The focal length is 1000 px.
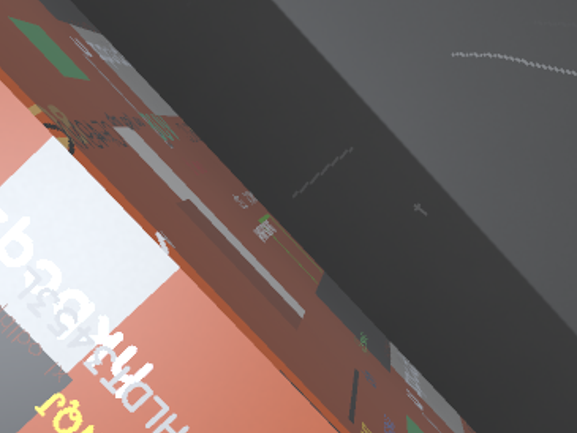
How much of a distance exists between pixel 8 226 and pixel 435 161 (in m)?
0.092

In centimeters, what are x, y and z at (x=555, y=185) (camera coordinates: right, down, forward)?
(5.0, -0.6, 18.3)

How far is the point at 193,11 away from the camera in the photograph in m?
0.187

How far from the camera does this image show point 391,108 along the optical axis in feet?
0.606

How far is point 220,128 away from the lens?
188 mm

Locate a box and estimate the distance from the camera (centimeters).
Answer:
[56,345], 11.5 centimeters

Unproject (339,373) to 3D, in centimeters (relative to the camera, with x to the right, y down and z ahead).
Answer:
(0.7, 2.1, 13.2)

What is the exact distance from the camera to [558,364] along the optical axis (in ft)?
0.609

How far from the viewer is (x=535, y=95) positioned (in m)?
0.182

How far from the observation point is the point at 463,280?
0.186m

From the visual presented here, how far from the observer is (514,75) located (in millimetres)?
182

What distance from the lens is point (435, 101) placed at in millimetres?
184
